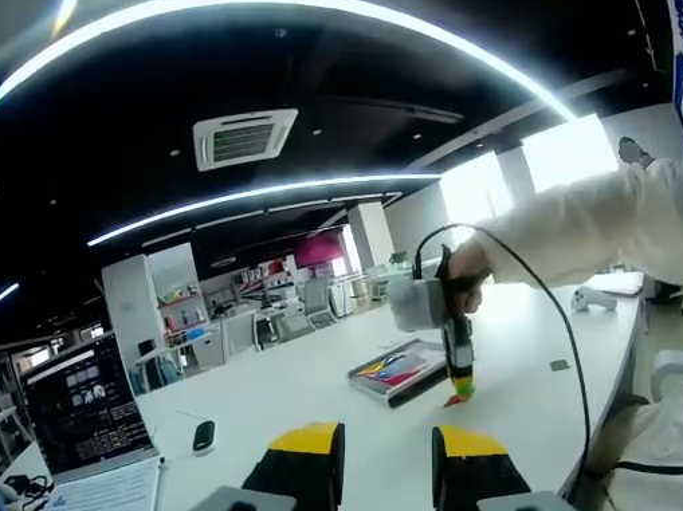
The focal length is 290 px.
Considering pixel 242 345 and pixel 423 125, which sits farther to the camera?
pixel 423 125

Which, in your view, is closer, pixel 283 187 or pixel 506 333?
pixel 506 333

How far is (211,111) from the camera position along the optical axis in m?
2.06

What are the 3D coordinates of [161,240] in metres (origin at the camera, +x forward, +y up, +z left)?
(4.441, 0.382, 3.308)

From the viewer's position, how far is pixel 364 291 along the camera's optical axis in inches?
173.39

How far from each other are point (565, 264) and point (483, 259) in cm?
10.3

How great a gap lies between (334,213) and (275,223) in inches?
43.47

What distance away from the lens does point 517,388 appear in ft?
1.02

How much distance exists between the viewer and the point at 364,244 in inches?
193.57

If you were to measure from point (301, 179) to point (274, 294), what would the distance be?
1.90 metres

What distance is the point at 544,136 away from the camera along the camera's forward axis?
289.1cm

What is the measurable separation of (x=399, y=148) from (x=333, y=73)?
1.86m

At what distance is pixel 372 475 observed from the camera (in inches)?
9.56

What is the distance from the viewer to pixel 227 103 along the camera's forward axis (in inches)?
80.91

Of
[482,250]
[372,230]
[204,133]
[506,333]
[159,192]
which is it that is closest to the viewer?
[482,250]

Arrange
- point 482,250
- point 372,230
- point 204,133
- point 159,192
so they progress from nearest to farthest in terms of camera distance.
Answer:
point 482,250 < point 204,133 < point 159,192 < point 372,230

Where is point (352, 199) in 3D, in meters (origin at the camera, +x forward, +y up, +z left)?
(4.965, 1.000, -0.176)

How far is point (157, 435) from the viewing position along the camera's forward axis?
0.45m

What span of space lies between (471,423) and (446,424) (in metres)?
0.03

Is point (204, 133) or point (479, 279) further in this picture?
point (204, 133)

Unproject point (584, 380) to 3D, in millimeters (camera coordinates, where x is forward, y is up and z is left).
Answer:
(249, -159, -327)

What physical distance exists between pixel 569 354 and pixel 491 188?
4.14 metres

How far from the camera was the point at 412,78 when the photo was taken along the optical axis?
7.575 ft
